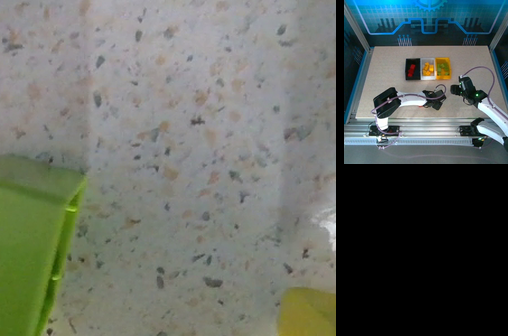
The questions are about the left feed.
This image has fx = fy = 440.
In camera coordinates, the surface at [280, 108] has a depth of 9.8 centimeters.
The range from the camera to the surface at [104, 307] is 10.0 centimeters.
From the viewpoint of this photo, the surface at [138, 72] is 9.5 centimeters away.
